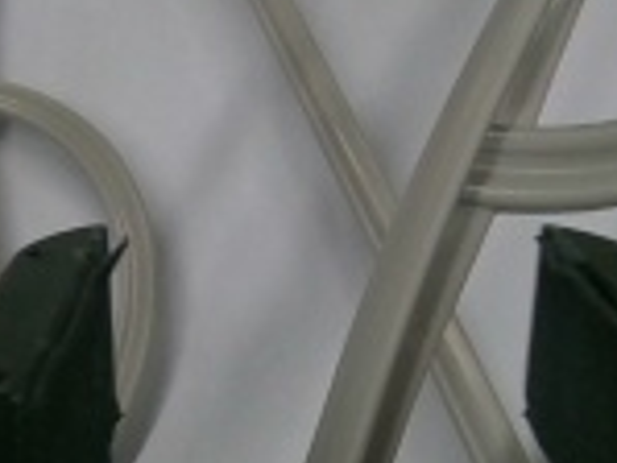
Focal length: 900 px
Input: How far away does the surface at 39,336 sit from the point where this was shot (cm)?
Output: Approx. 7.8 centimetres.
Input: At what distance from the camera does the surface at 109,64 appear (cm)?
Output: Approx. 25.7 centimetres.
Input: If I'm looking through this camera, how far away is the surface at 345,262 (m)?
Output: Approx. 0.223 metres.
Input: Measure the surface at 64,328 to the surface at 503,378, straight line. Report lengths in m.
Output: Approx. 0.144 metres.
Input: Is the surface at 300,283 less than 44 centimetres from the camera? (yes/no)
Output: Yes.
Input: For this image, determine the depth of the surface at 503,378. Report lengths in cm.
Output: Approx. 20.7 centimetres.
